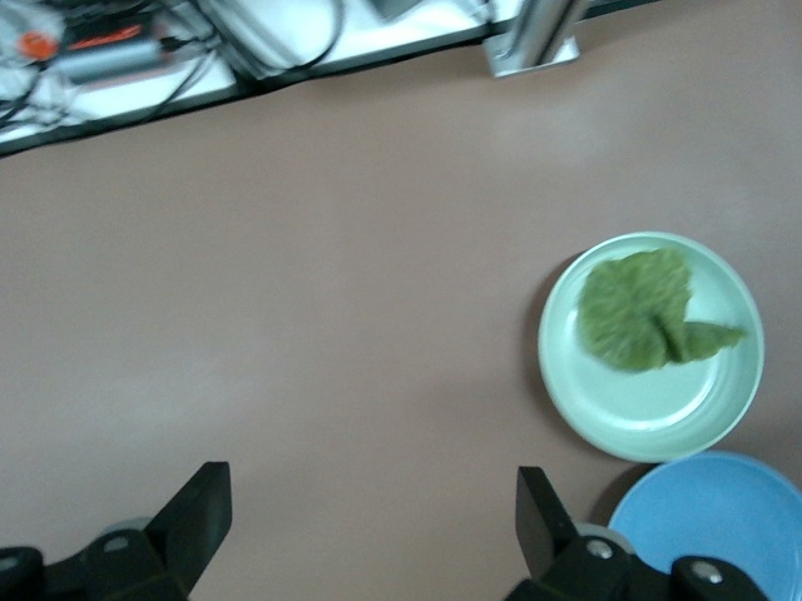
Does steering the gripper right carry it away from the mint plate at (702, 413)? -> nope
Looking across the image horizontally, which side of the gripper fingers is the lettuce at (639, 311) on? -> right
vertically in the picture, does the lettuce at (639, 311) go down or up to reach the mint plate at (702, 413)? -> down
